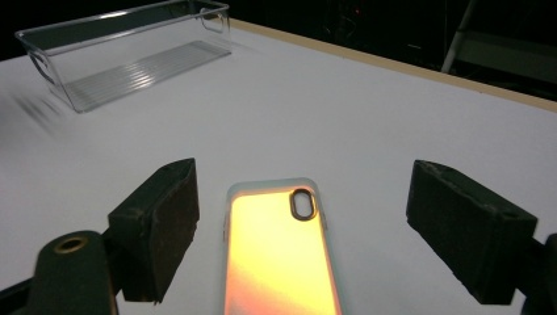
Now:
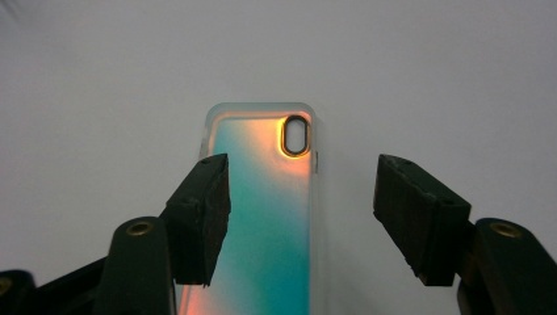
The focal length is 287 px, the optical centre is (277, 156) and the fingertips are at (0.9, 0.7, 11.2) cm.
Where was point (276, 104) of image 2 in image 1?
[282, 180]
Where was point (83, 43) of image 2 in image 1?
[109, 146]
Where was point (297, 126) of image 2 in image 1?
[303, 197]
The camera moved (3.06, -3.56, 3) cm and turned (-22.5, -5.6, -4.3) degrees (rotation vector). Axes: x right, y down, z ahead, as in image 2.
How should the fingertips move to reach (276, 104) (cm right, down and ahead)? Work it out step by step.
In image 1: (282, 180)
Lens distortion: small
Without the rotation = (282, 180) rotated by (22.5, 5.6, 4.3) degrees = (314, 66)
Disparity in x = 314 − 276 = 38 px
Pixels from centre = 314 − 277 = 37 px
Depth = (focal length × move right − pixels from centre × move ahead) ÷ disparity = (287 × 3.06 − 37 × 3) ÷ 38 = (878.22 − 111) ÷ 38 = 767.22 ÷ 38 = 20.2 cm
Right of the camera = (x − centre x) × depth ÷ focal length = (276 − 277) × 20.2 ÷ 287 = -0.1 cm
Down from the camera = (y − centre y) × depth ÷ focal length = (104 − 156) × 20.2 ÷ 287 = -3.7 cm
Offset = (right, down, depth) − fingertips = (-0.1, -3.7, 20.2) − (0.9, 0.7, 11.2) = (-1.0, -4.4, 9.0) cm
Between the fingers? no
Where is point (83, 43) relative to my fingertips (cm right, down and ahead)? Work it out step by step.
In image 1: (109, 146)
Lens distortion: small
Without the rotation = (109, 146) rotated by (22.5, 5.6, 4.3) degrees = (136, 16)
Disparity in x = 136 − 83 = 53 px
Pixels from centre = 136 − 277 = -141 px
Depth = (focal length × move right − pixels from centre × move ahead) ÷ disparity = (287 × 3.06 − (-141) × 3) ÷ 53 = (878.22 − (-423)) ÷ 53 = 1301.22 ÷ 53 = 24.6 cm
Right of the camera ≈ -16.9 cm
Down from the camera ≈ -9.8 cm
Offset = (right, down, depth) − fingertips = (-16.9, -9.8, 24.6) − (0.9, 0.7, 11.2) = (-17.8, -10.5, 13.4) cm
Between the fingers? no
